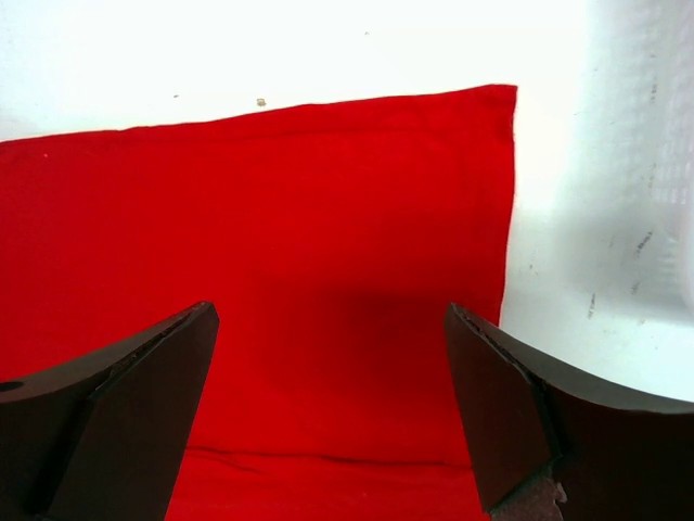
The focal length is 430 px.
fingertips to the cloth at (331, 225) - 5 inches
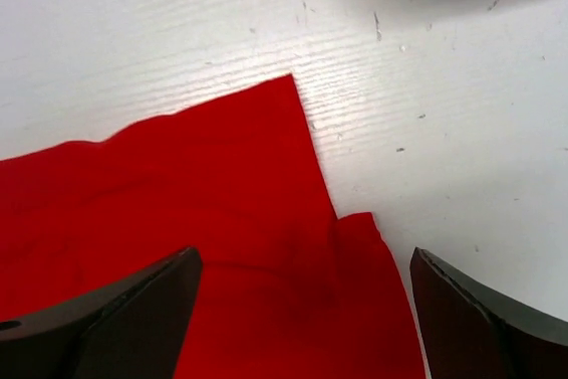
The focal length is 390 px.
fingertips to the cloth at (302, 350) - 4 inches
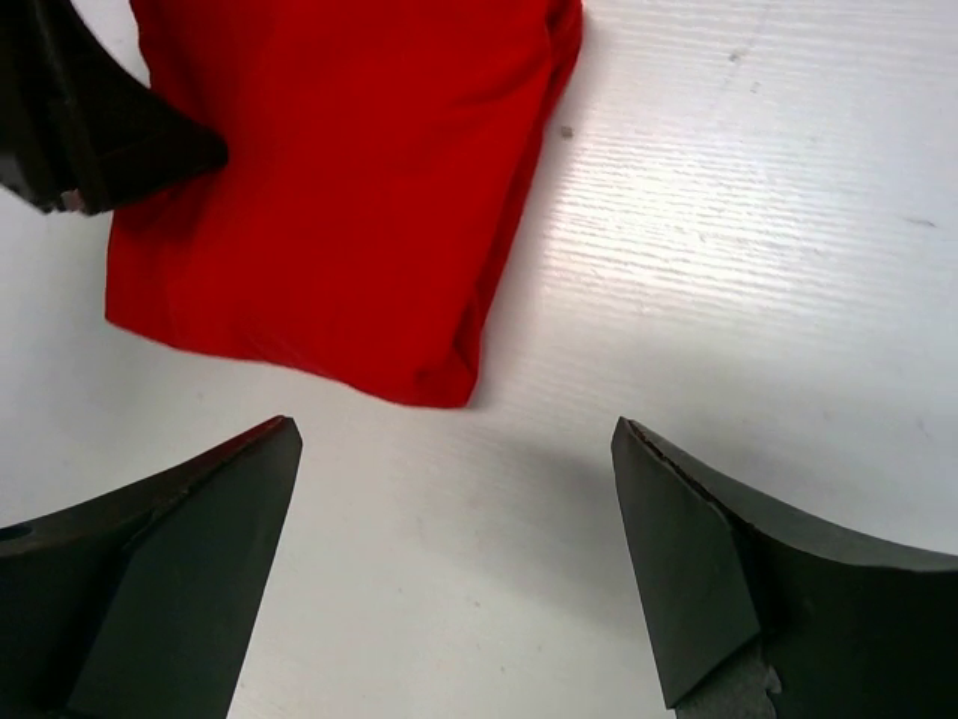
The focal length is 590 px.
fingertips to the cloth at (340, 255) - 6 inches
